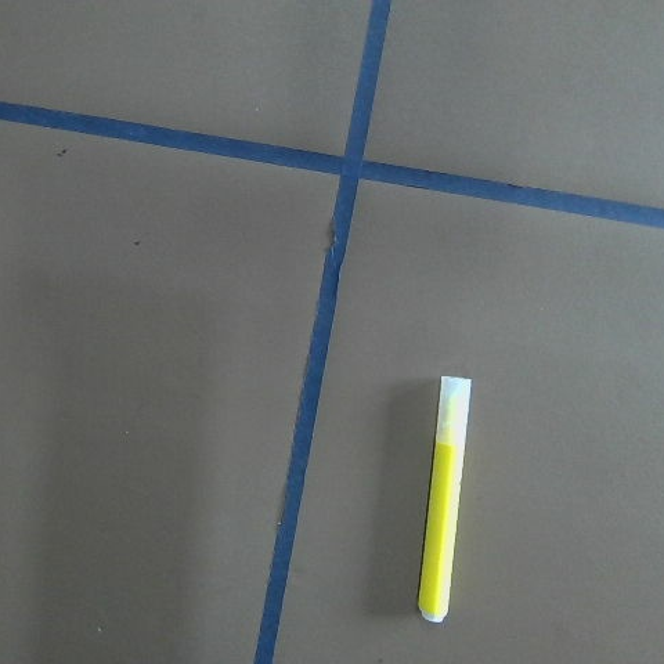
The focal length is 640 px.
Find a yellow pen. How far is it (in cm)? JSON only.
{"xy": [454, 388], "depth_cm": 34.8}
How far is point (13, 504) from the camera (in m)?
0.363
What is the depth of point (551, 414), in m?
0.352
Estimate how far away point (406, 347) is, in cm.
35.3
